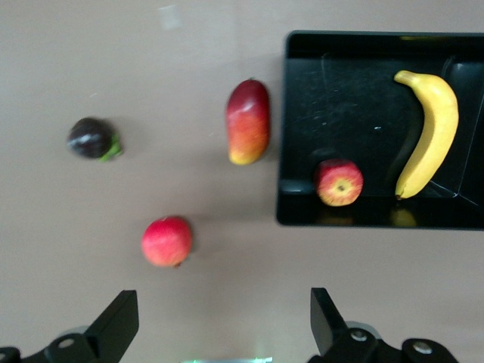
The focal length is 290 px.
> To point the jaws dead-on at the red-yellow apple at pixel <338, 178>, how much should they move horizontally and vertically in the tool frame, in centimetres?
14.2 right, 5.0 up
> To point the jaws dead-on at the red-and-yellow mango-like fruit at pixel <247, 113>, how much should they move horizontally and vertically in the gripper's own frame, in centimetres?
1.4 right, 13.8 up
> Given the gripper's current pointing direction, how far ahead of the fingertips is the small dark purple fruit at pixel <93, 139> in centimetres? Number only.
26.4
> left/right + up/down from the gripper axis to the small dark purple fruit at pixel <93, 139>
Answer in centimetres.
20.7 left, 10.4 up
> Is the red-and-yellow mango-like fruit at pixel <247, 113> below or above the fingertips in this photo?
above
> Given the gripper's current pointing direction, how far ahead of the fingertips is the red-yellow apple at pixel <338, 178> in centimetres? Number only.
25.3
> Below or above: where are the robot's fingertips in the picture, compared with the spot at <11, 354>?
above
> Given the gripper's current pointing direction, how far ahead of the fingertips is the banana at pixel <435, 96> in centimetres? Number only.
25.3
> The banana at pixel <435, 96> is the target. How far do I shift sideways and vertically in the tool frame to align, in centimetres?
27.5 right, 16.3 up
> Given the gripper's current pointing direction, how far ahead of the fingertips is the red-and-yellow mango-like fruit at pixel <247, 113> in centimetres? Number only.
24.1
